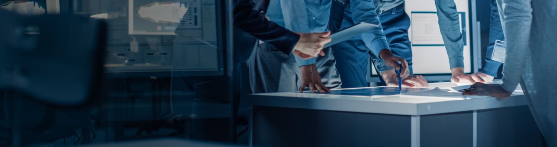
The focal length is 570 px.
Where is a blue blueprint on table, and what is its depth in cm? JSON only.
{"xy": [373, 91], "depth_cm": 337.1}
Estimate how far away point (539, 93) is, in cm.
284.6
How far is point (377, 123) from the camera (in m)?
2.632
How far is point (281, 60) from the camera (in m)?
3.945
